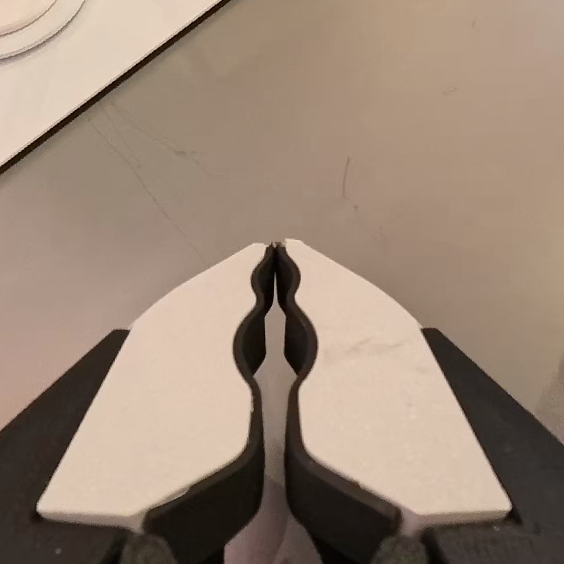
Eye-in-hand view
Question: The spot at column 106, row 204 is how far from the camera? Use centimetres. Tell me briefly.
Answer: The camera is separated from the spot at column 106, row 204 by 19.6 centimetres.

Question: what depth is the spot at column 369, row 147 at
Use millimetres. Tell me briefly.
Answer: The spot at column 369, row 147 has a depth from the camera of 191 millimetres.

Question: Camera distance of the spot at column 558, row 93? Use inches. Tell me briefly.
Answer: The spot at column 558, row 93 has a depth from the camera of 7.4 inches.

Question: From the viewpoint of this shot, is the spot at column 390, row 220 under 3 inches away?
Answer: No.

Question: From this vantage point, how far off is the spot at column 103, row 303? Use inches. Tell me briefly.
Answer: The range from the camera to the spot at column 103, row 303 is 7.1 inches.

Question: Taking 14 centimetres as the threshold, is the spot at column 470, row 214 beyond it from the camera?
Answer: Yes.

